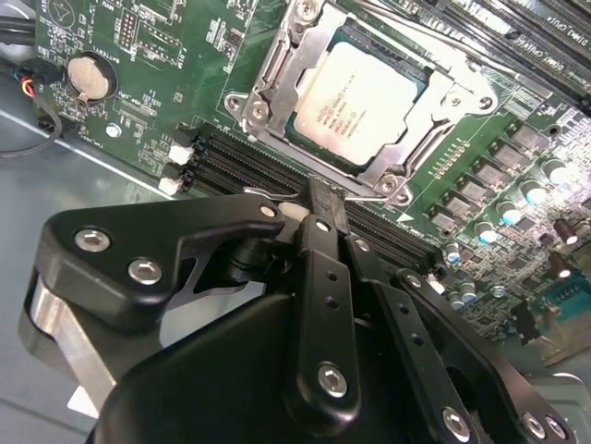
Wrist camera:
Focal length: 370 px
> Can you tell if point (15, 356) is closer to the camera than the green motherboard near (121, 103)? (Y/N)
Y
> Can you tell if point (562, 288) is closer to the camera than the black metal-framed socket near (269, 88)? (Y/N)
N
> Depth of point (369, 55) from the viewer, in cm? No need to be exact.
Roughly 14 centimetres
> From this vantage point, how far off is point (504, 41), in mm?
Roughly 138 millimetres
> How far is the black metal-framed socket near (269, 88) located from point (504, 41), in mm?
Roughly 94 millimetres
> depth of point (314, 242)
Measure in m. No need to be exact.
Roughly 0.11 metres
